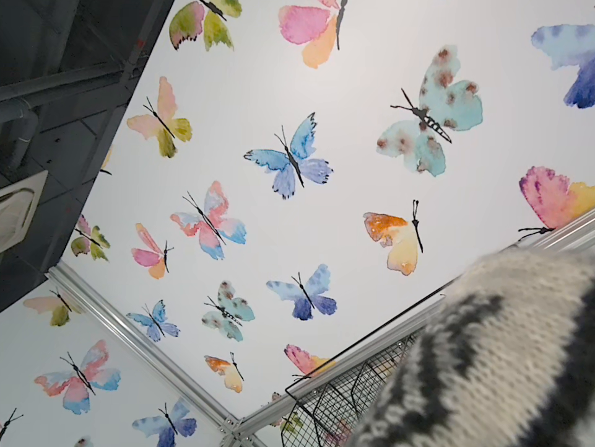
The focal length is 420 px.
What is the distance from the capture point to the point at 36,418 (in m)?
0.862

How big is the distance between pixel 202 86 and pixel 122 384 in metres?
0.662

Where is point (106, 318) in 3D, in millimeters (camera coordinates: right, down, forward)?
(-423, 207, 1000)

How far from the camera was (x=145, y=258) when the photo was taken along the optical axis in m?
0.888

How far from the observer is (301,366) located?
841 mm

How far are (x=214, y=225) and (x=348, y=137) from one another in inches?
12.10

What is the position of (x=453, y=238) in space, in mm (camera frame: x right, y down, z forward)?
(229, 21, 578)

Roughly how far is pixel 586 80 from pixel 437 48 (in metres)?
0.165

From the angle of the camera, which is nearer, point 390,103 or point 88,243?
point 390,103

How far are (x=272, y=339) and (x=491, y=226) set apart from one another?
489mm

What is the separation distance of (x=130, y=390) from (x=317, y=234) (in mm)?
599

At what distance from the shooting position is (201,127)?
26.97 inches

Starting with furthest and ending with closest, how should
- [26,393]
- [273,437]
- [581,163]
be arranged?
[273,437] → [26,393] → [581,163]

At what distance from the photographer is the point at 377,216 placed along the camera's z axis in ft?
2.036

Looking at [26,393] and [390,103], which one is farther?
[26,393]

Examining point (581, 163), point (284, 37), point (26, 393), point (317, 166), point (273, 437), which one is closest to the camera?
point (581, 163)

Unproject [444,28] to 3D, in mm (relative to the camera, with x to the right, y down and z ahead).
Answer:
(168, -203, 475)

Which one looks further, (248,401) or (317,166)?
(248,401)

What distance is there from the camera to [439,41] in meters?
0.483

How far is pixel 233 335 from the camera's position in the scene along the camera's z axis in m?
0.889

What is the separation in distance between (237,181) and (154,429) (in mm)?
599

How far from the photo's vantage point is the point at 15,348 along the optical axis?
0.904 meters

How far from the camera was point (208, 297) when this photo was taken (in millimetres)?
867
